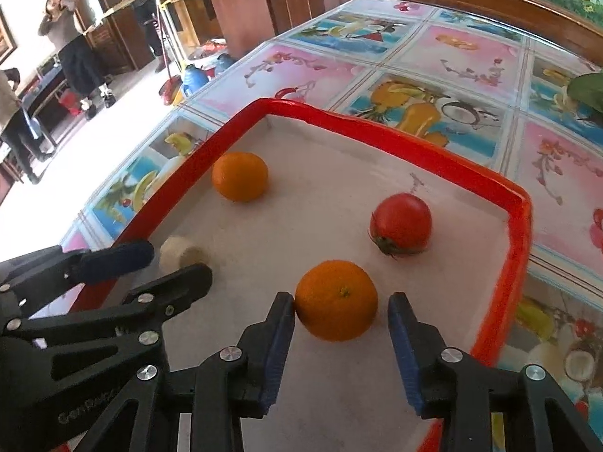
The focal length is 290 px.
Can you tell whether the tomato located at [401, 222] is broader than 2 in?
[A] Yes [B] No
B
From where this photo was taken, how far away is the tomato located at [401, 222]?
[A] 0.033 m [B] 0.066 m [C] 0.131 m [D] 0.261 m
C
